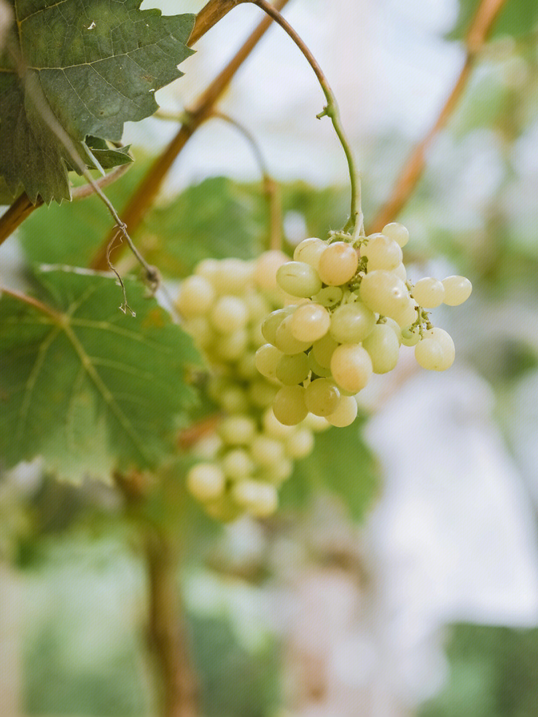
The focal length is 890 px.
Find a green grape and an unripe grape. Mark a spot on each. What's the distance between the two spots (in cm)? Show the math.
Green grape: at (382, 349), depth: about 32.6 cm
Unripe grape: at (351, 366), depth: about 31.2 cm
Gap in the image plane: about 1.4 cm
Depth gap = 32.6 - 31.2 = 1.4 cm
Distance = sqrt(gap in the image plane^2 + depth gap^2) = sqrt(1.4^2 + 1.4^2) = 2.0 cm
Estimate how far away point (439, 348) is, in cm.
32.7
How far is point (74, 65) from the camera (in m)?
0.35
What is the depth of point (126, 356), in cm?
47.2
